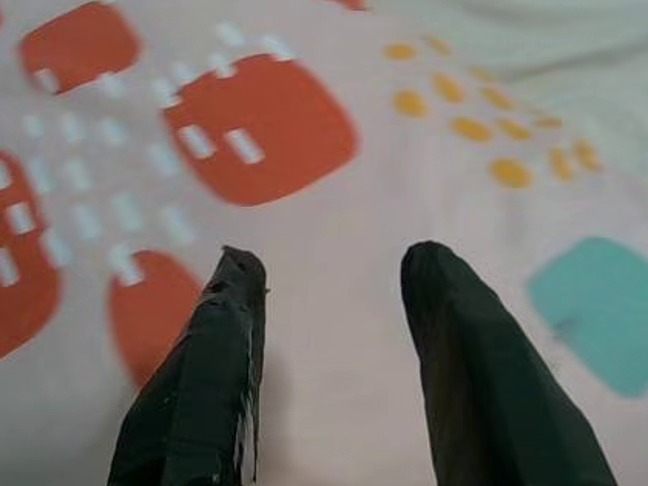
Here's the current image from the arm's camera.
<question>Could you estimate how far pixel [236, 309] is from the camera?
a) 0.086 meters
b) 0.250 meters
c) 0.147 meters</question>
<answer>a</answer>
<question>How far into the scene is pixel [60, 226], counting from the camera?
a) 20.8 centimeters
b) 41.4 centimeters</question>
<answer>a</answer>
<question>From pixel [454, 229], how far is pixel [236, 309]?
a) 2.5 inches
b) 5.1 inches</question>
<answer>b</answer>
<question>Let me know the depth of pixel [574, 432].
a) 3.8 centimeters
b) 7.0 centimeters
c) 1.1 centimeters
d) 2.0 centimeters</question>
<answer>b</answer>
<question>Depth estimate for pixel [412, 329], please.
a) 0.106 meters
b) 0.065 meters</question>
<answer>a</answer>
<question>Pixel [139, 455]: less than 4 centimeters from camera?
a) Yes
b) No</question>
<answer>b</answer>
